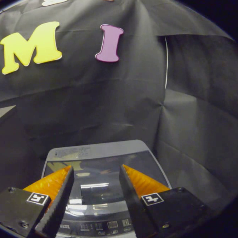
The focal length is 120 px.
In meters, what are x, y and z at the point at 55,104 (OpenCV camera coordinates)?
(-0.354, -0.095, 0.572)

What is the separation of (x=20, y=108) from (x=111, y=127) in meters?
0.605

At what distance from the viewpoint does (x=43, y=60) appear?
41.4cm

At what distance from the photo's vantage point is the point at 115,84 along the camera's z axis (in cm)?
62.7

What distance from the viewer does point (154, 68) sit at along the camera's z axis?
1.880 feet

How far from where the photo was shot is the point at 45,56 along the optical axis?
40.6cm

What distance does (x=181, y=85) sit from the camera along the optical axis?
535 millimetres

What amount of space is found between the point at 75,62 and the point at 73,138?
545 millimetres

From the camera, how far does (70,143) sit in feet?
2.364

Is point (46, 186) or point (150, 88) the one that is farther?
point (150, 88)

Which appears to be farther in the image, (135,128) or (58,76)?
(135,128)

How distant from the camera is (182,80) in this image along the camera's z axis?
521 millimetres

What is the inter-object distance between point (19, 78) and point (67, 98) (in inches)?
12.92

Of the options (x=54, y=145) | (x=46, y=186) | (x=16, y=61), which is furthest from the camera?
(x=54, y=145)

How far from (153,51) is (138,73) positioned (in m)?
0.195

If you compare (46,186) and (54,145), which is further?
(54,145)

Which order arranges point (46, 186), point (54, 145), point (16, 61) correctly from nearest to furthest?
point (46, 186) → point (16, 61) → point (54, 145)

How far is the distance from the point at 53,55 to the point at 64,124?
47.2 cm

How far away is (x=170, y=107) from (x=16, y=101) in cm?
91.9

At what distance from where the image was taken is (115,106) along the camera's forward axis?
27.03 inches

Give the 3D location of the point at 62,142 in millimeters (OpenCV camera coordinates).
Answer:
(-379, 183, 698)

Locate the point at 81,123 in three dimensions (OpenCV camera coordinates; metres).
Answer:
(-0.232, 0.028, 0.679)

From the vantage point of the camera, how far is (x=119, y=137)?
781mm
